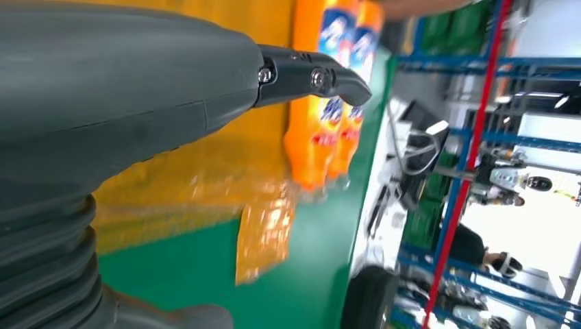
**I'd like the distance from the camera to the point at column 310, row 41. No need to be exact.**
Estimated at 37 cm.

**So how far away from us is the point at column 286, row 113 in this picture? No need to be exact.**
Somewhere near 43 cm.

